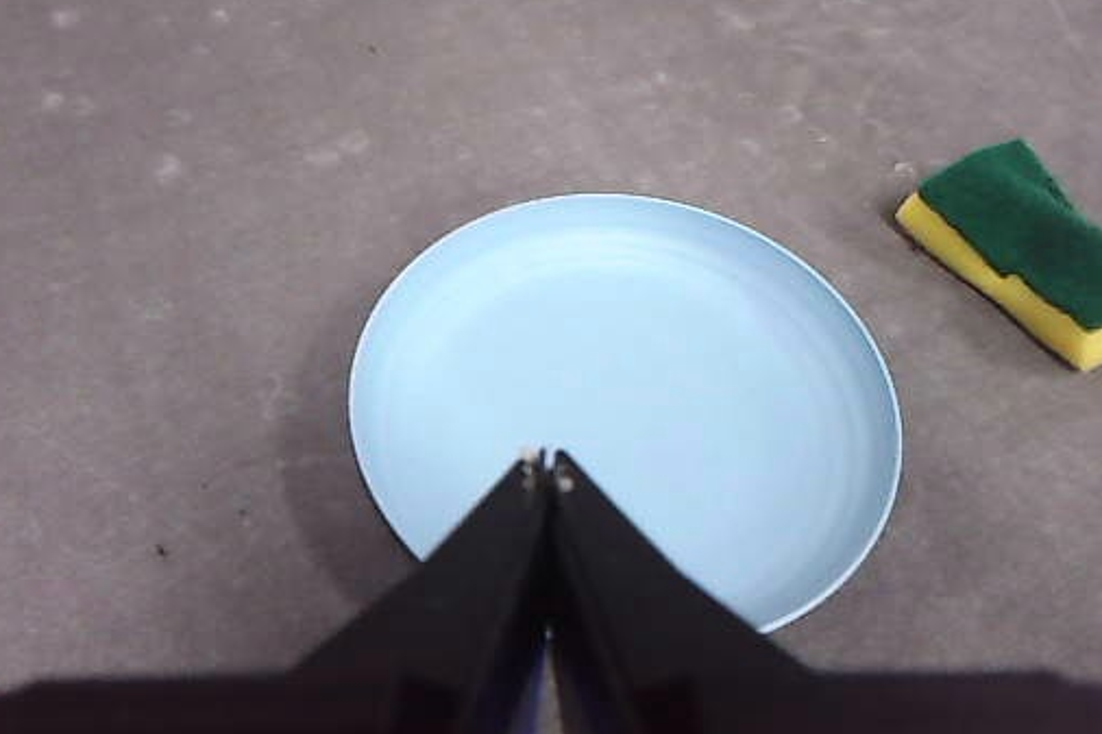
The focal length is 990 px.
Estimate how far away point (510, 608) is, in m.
0.095
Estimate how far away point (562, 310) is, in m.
0.414
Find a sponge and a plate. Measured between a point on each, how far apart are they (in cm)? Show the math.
Sponge: at (1087, 288), depth ~ 40.6 cm
Plate: at (643, 336), depth ~ 40.8 cm
Gap in the image plane ~ 18.2 cm
Depth gap = 40.8 - 40.6 = 0.2 cm
Distance = sqrt(gap in the image plane**2 + depth gap**2) = sqrt(18.2**2 + 0.2**2) = 18.2 cm
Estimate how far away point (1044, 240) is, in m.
0.422
